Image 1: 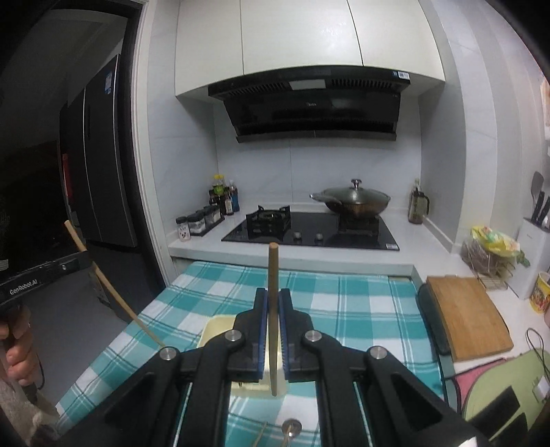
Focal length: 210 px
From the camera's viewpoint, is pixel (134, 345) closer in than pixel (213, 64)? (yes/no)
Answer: yes
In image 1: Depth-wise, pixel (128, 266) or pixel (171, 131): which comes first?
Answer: pixel (171, 131)
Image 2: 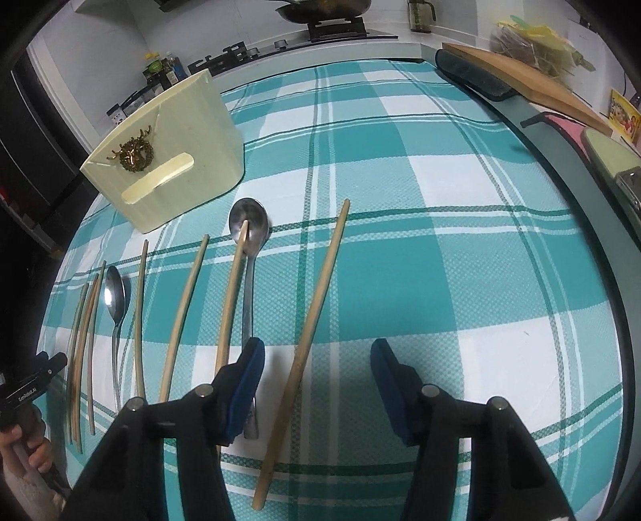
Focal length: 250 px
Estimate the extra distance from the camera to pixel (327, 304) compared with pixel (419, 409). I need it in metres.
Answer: 0.089 m
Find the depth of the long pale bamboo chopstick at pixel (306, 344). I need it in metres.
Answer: 0.146 m
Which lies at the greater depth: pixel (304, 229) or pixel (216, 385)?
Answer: pixel (304, 229)
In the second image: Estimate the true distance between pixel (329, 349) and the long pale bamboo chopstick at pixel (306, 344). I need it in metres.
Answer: 0.014 m
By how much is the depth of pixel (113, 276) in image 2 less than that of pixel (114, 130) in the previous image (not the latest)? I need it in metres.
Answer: 0.483 m
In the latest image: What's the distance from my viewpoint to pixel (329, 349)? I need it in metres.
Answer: 0.142 m
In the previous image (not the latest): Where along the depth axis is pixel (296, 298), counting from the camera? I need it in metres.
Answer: 0.622 m
